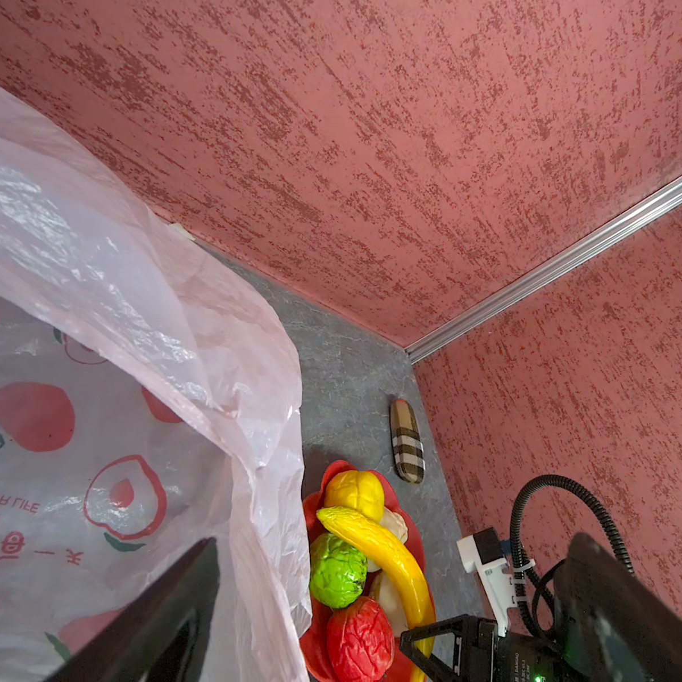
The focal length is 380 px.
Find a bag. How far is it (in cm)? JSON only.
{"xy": [39, 481], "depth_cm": 28.3}
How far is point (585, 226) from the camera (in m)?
0.813
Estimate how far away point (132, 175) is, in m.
0.469
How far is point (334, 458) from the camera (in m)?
0.568
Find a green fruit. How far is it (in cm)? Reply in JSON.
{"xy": [338, 562], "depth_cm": 40.9}
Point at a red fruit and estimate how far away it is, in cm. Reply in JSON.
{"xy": [357, 631], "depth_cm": 39.1}
